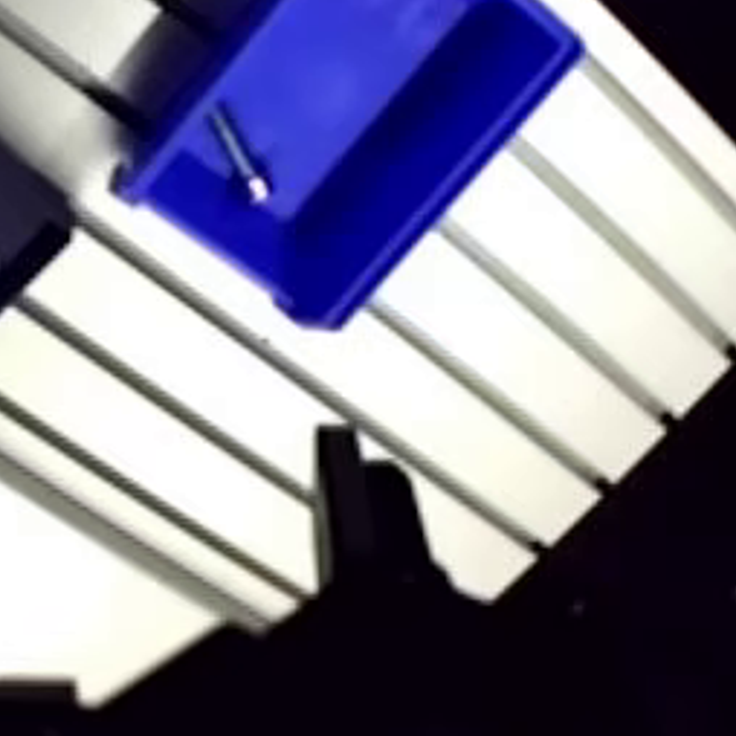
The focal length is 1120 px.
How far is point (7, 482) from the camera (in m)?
0.538
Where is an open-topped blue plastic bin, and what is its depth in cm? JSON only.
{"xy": [381, 73], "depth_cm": 47.2}
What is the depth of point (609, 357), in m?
0.540
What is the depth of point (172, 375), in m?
0.528
